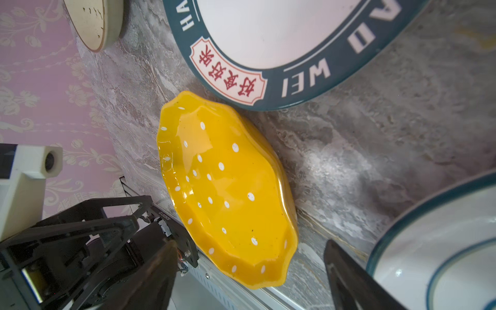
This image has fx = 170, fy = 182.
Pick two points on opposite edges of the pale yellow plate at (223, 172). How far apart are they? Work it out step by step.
Real span ≈ 17.5 cm
Edge pixels: (178, 95), (281, 284)
Span in the image = √((281 − 178)² + (284 − 95)²) = 215 px
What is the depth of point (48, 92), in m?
0.431
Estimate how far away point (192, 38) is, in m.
0.140
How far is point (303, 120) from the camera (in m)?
0.117
